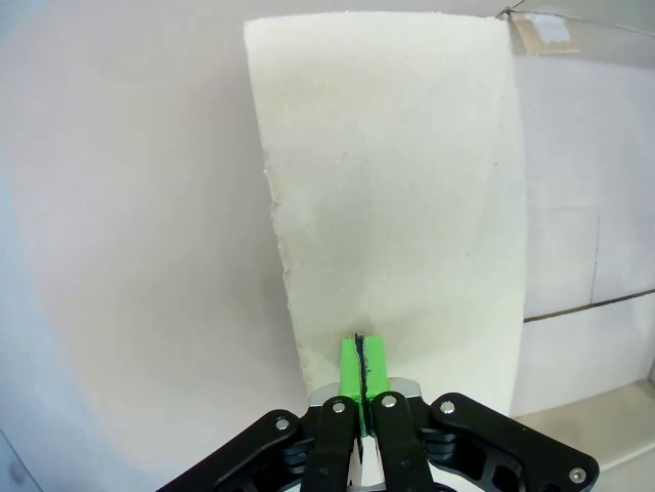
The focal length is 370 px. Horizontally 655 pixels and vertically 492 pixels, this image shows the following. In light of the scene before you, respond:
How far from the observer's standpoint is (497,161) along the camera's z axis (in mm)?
155

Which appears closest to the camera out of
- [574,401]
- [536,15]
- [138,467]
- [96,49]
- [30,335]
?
[536,15]

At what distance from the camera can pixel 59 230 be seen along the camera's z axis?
311 millimetres

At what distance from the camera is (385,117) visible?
147 millimetres

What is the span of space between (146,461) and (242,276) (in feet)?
1.113

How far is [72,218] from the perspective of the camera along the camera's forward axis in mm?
304

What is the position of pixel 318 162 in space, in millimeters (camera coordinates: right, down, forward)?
(-3, -35, 145)

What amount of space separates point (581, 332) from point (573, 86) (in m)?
0.222

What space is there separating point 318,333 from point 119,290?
0.255 metres

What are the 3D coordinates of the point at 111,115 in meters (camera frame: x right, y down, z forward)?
(-0.186, -0.117, 0.270)

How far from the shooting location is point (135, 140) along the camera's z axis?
0.276m

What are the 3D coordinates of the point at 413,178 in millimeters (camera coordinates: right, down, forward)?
(38, -31, 154)

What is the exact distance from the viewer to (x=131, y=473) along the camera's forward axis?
43.0 cm

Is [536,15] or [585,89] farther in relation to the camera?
[585,89]

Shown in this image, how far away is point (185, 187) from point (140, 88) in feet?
0.311

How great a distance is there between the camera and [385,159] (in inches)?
5.92

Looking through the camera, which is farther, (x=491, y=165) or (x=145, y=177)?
(x=145, y=177)

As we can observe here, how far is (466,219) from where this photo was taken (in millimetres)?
161

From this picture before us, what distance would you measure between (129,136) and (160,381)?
0.250m

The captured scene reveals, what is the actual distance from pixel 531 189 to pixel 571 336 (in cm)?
15.1

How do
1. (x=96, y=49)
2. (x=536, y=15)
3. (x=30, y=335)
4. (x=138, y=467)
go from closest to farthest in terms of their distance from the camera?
(x=536, y=15)
(x=96, y=49)
(x=30, y=335)
(x=138, y=467)

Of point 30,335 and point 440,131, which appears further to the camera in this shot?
point 30,335

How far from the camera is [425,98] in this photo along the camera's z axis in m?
0.147
